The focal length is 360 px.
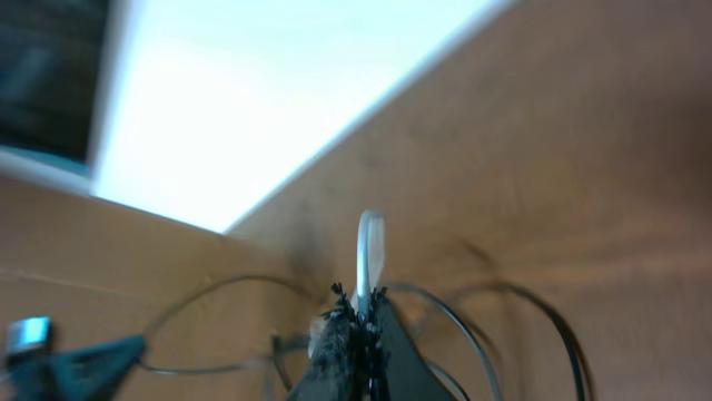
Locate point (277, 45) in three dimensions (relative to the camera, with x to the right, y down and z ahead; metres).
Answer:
(-0.104, -0.213, 0.498)

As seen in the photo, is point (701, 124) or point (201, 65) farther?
point (201, 65)

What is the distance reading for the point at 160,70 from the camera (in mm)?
554

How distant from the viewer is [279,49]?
505mm

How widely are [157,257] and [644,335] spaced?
3.360 feet

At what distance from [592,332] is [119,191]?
3.271 feet

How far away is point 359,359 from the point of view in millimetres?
68

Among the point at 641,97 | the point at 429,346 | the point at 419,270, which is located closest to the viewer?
the point at 641,97

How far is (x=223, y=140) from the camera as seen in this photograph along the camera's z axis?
2.283 ft

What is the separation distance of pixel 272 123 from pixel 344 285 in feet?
1.079

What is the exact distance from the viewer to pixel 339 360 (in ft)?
0.221

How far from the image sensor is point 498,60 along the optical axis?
37.3cm

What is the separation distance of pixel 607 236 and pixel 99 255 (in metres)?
1.039

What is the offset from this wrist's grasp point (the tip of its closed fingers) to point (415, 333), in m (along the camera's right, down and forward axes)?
(0.061, 0.095, 0.254)

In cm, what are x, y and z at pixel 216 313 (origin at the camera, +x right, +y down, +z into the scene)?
(-32.6, 27.4, 86.0)

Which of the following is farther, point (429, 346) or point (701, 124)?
point (429, 346)

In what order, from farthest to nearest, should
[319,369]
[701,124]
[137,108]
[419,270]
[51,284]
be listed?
[51,284] → [137,108] → [419,270] → [701,124] → [319,369]

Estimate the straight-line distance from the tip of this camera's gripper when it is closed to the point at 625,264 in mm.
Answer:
218

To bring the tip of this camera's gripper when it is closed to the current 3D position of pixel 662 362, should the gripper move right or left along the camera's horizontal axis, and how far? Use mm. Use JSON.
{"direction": "right", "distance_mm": 173}

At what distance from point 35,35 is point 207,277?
66.9cm

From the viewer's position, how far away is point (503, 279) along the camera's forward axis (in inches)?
11.48

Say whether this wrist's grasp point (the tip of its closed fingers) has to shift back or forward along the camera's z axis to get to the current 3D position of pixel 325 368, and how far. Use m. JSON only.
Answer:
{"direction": "back", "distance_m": 0.030}

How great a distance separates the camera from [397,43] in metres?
0.484

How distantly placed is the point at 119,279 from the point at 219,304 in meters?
0.273

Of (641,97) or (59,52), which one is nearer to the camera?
(641,97)

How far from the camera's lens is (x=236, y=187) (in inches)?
33.12

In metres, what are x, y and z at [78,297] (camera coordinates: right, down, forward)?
(-0.642, 0.232, 0.837)
